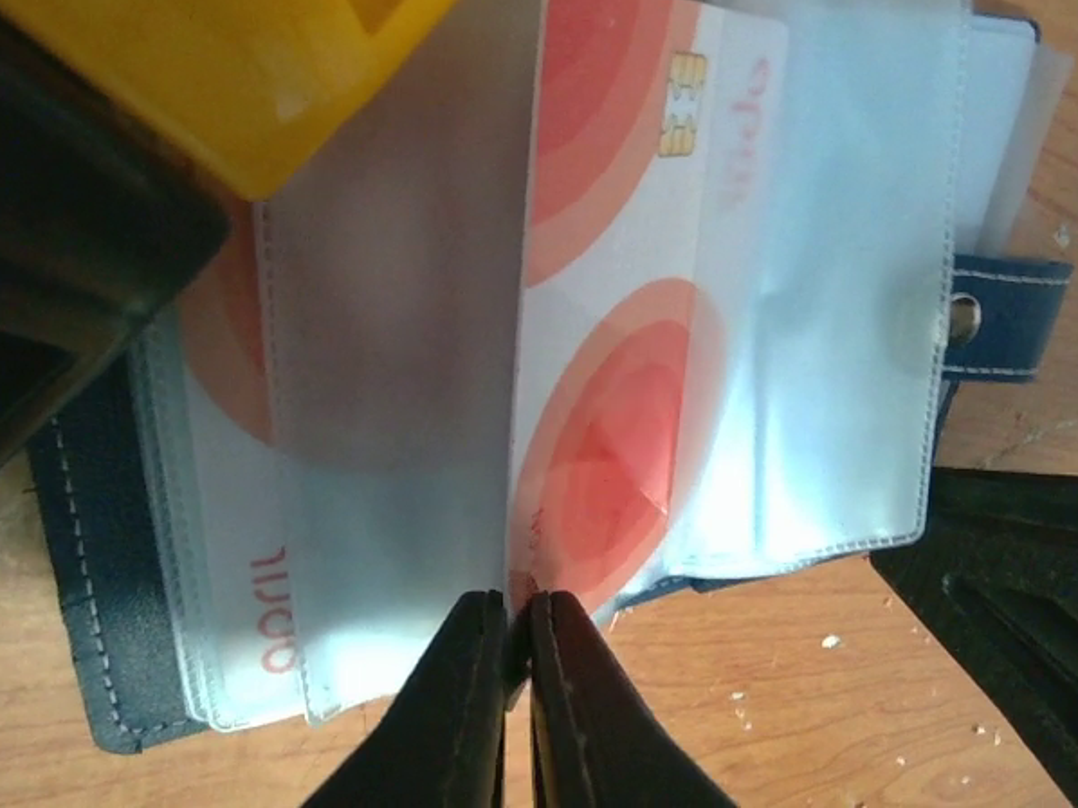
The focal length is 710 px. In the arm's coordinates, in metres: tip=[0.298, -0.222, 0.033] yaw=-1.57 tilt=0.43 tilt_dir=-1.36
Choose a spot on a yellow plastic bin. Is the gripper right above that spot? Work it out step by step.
Yellow plastic bin: at (244, 49)
Going straight down, the gripper lands at: (514, 635)
Error right in the picture ≈ -0.028 m
Error up in the picture ≈ 0.070 m
Picture right, in the arm's axes = (cos(yaw), sin(yaw)) = (cos(-1.57), sin(-1.57)) = (0.001, -1.000)
Picture up, in the arm's axes = (-sin(yaw), cos(yaw)) = (1.000, 0.001)
Move = error right × picture right + error up × picture up = -0.028 × (0.001, -1.000) + 0.070 × (1.000, 0.001) = (0.070, 0.028) m
Target = tip + move = (0.298, -0.222) + (0.070, 0.028) = (0.368, -0.194) m
Distance to move = √(0.070² + 0.028²) = 0.075 m
Lined up (within 0.02 m)? 0.075 ≥ 0.02, so no
